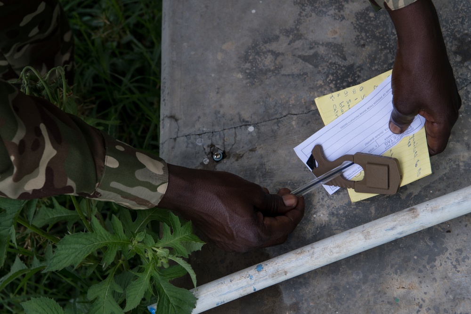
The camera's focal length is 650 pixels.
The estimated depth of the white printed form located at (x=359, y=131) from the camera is 27.9 inches.
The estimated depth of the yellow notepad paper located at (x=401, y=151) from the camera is 27.2 inches.
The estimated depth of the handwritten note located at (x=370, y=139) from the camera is 27.7 inches.
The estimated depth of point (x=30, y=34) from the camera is 32.4 inches.
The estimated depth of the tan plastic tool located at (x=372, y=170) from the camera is 26.7 inches.
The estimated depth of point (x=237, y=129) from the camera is 30.0 inches.
